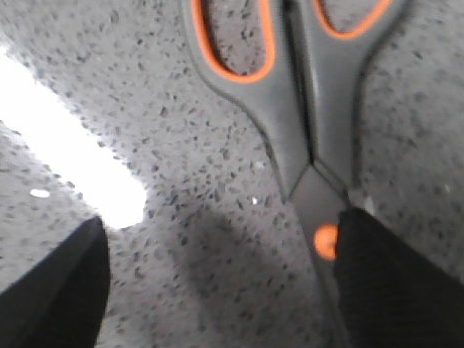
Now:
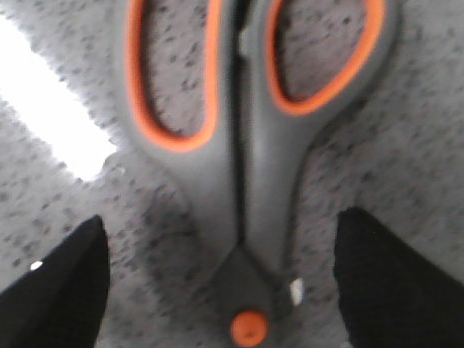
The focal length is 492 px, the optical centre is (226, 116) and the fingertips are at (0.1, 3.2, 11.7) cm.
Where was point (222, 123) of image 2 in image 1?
[281, 55]
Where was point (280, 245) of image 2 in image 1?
[349, 164]
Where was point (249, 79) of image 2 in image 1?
[299, 16]
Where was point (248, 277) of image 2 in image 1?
[323, 194]
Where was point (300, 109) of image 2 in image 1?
[347, 36]
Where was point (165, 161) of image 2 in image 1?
[236, 93]
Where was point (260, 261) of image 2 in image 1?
[333, 178]
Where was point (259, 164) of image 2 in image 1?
[319, 88]
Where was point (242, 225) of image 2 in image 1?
[311, 146]
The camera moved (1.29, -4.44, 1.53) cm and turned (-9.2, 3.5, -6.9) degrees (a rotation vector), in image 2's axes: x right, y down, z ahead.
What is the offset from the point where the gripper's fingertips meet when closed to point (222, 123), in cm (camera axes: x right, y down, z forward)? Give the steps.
In image 1: (281, 55)
Lens distortion: small
Without the rotation = (281, 55) rotated by (9.2, -3.5, 6.9) degrees = (264, -21)
Disparity in y = -21 − 123 = -144 px
Pixels from centre = -21 − 116 = -137 px
Depth = (focal length × move down − pixels from centre × move ahead) ÷ disparity = (492 × (-4.44) − (-137) × 1.53) ÷ (-144) = (-2184.48 − (-209.61)) ÷ (-144) = -1974.87 ÷ (-144) = 13.7 cm
Right of the camera = (x − centre x) × depth ÷ focal length = (222 − 226) × 13.7 ÷ 492 = -0.1 cm
Down from the camera = (y − centre y) × depth ÷ focal length = (123 − 116) × 13.7 ÷ 492 = 0.2 cm
Offset = (right, down, depth) − fingertips = (-0.1, 0.2, 13.7) − (0.1, 3.2, 11.7) = (-0.2, -3.0, 2.0) cm
Between the fingers? no
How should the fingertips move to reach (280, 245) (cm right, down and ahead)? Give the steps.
In image 1: (349, 164)
Lens distortion: small
Without the rotation = (349, 164) rotated by (9.2, -3.5, 6.9) degrees = (315, 97)
Disparity in y = 97 − 245 = -148 px
Pixels from centre = 97 − 116 = -19 px
Depth = (focal length × move down − pixels from centre × move ahead) ÷ disparity = (492 × (-4.44) − (-19) × 1.53) ÷ (-148) = (-2184.48 − (-29.07)) ÷ (-148) = -2155.41 ÷ (-148) = 14.6 cm
Right of the camera = (x − centre x) × depth ÷ focal length = (280 − 226) × 14.6 ÷ 492 = 1.6 cm
Down from the camera = (y − centre y) × depth ÷ focal length = (245 − 116) × 14.6 ÷ 492 = 3.8 cm
Offset = (right, down, depth) − fingertips = (1.6, 3.8, 14.6) − (0.1, 3.2, 11.7) = (1.5, 0.6, 2.9) cm
Between the fingers? no
